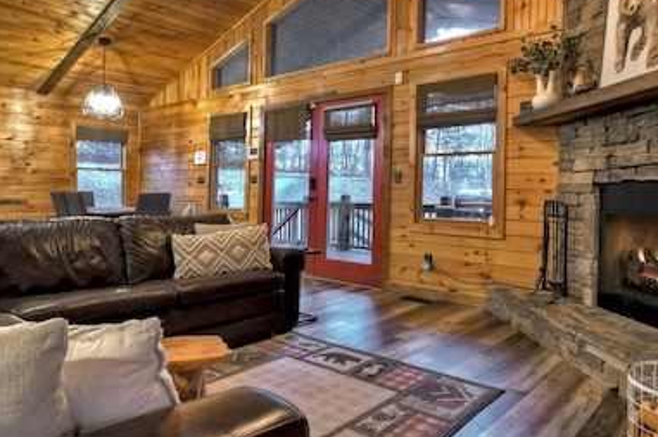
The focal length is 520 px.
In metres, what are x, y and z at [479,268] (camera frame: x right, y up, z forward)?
(1.35, -0.44, 4.74)

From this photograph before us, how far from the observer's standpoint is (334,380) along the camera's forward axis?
9.74ft

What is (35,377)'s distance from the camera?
932 millimetres

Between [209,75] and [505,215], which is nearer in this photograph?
[505,215]

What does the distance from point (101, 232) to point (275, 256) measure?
1225 mm

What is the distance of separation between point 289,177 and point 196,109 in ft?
7.02

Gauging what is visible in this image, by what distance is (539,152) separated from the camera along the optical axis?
4325mm

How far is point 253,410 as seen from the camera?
1110 millimetres

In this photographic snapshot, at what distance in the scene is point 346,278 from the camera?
228 inches

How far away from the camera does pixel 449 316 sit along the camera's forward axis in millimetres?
4427

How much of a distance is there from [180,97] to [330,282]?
393 cm

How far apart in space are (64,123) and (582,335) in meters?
7.37

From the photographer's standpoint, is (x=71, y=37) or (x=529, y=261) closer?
(x=529, y=261)

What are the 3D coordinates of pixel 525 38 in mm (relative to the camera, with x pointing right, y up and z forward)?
(1683, 1542, 4352)

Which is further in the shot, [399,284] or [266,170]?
[266,170]

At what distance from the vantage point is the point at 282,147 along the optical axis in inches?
255

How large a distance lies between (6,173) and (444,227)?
600 cm

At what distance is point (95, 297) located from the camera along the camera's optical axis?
298 cm

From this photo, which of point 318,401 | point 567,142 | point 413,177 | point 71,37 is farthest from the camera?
point 71,37

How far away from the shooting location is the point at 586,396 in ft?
9.19

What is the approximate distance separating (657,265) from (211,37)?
5957 millimetres

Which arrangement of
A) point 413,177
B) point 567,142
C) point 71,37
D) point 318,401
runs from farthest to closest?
point 71,37, point 413,177, point 567,142, point 318,401

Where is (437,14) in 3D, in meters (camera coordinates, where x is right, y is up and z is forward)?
(1.08, 2.03, 5.03)
